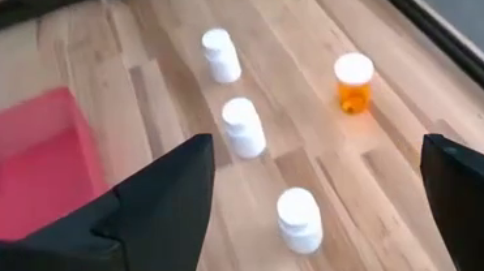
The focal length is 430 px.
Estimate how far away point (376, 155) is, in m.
0.49
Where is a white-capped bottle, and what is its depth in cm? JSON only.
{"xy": [243, 123], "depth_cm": 45.9}
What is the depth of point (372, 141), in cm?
50.3
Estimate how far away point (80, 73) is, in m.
0.65
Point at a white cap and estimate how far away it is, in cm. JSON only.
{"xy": [352, 64], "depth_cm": 50.0}
